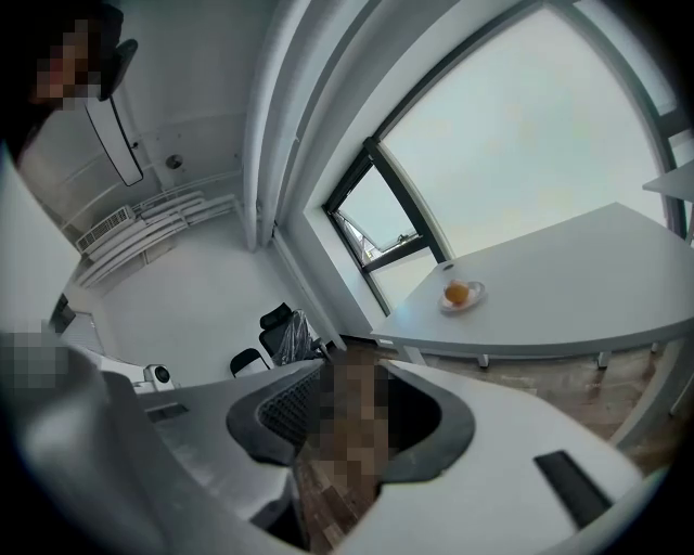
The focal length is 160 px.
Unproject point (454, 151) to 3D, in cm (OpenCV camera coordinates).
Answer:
(65.6, -76.5, 77.0)

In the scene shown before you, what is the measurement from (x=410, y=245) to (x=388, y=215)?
0.43m

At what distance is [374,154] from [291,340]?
1700mm

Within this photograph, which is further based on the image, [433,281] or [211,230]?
[211,230]

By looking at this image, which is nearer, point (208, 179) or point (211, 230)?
point (208, 179)

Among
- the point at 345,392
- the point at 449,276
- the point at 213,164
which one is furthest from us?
the point at 213,164

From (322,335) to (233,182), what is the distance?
2808mm

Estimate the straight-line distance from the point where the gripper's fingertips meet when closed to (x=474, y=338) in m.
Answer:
0.33

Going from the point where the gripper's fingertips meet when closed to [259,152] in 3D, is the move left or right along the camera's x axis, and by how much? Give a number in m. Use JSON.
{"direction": "left", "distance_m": 0.590}

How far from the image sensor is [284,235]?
7.404ft

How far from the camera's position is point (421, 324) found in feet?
1.49

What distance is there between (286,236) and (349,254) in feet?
3.49

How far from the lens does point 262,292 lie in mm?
2207

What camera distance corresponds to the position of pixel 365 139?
1051 millimetres

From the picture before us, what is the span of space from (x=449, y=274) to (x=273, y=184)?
4.858ft

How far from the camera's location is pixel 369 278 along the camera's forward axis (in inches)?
73.46

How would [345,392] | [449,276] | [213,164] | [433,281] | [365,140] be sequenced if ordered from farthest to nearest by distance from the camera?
1. [213,164]
2. [345,392]
3. [365,140]
4. [433,281]
5. [449,276]

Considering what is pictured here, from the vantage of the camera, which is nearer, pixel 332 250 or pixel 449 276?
pixel 449 276

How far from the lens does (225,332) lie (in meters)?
1.83

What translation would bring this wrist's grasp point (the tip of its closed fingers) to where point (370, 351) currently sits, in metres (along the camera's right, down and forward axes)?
(0.259, 0.864, 1.723)

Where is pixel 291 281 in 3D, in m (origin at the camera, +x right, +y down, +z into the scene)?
(-0.890, 0.105, 2.442)

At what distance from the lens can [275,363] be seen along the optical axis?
128.3 centimetres

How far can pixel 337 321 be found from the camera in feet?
7.88

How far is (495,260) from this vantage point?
490mm

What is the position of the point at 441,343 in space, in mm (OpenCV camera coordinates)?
(220, 163, 342)

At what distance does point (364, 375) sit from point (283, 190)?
2.08 meters

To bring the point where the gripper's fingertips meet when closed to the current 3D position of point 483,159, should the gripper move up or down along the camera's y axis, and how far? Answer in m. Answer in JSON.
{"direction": "up", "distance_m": 0.725}
